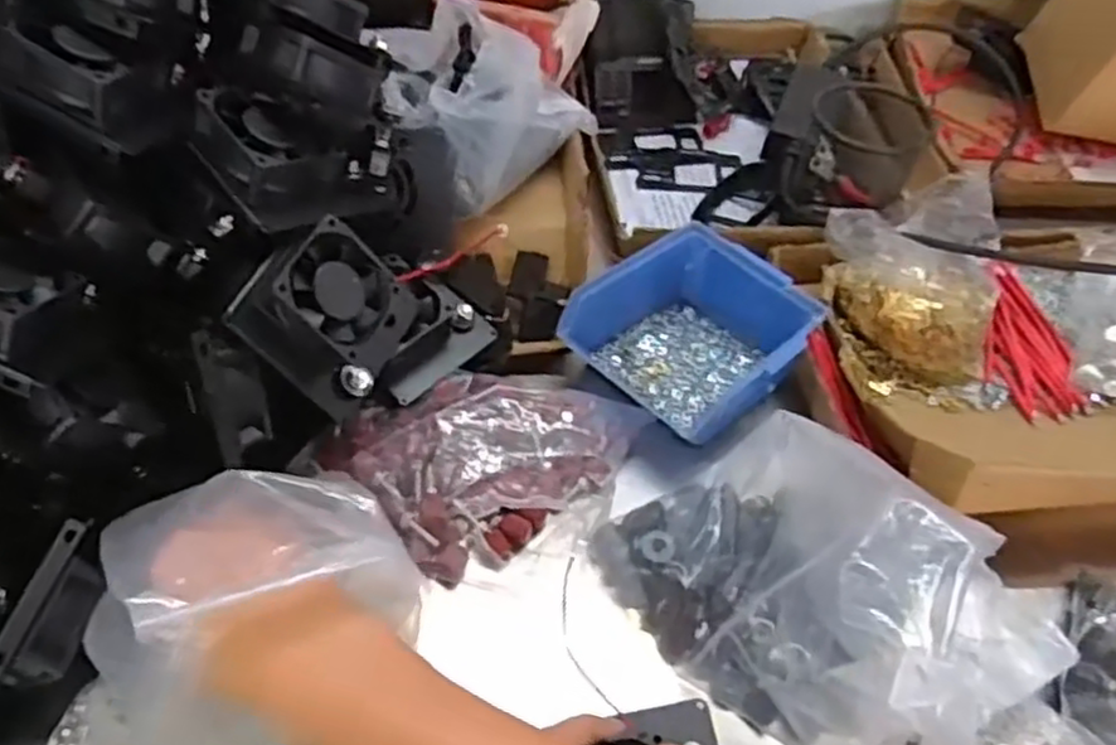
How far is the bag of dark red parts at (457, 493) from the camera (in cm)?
50.4
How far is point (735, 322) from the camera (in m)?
0.529
